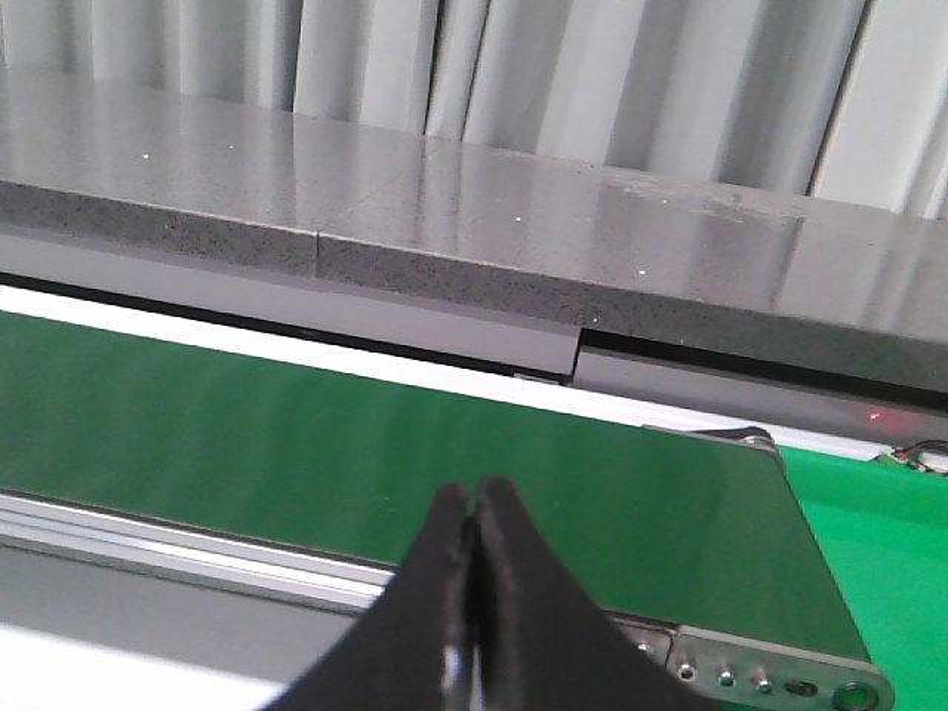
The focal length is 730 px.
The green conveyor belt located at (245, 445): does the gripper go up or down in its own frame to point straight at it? down
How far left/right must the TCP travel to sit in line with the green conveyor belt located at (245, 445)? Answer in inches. left 4.4
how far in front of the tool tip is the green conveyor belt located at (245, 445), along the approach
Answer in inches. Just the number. 8.2
